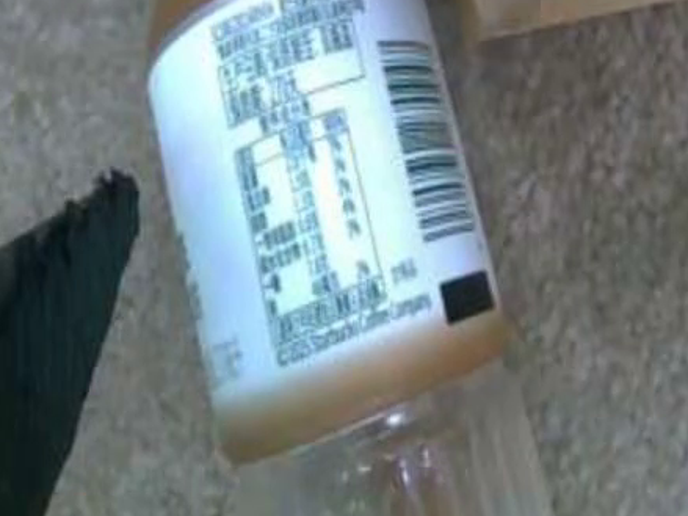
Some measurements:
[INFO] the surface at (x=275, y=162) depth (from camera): 11 centimetres
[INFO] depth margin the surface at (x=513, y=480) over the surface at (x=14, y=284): 6 centimetres
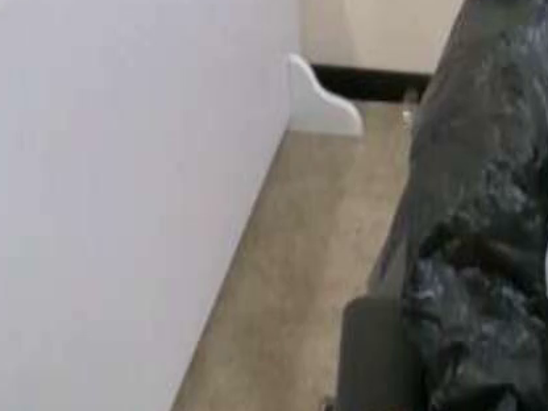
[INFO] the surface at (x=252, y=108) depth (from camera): 97 centimetres
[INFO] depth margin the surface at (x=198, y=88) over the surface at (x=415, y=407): 66 centimetres
